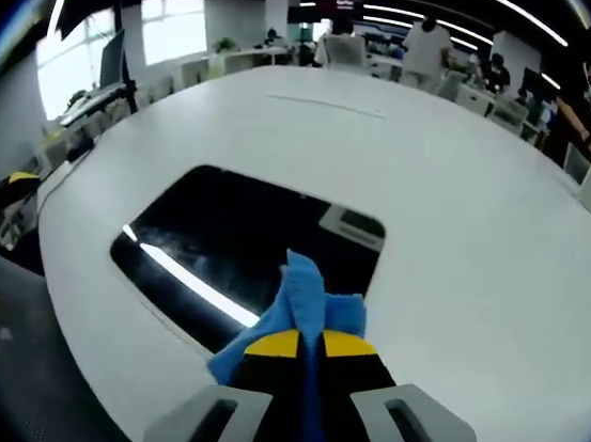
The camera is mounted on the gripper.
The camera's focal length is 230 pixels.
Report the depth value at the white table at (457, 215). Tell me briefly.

0.210 metres from the camera.

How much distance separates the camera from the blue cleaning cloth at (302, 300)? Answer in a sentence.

It's roughly 0.118 metres from the lens.

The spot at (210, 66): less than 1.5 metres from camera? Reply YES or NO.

NO.

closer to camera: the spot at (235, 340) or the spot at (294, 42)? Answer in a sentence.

It looks like the spot at (235, 340) is nearer.

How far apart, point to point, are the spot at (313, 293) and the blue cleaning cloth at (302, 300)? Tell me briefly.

Close to 0.007 metres.

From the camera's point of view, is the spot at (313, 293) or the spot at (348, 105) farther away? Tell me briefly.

The spot at (348, 105), I'd say.

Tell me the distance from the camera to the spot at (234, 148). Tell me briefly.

0.299 metres from the camera.

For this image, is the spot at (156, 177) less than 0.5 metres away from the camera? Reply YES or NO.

YES.

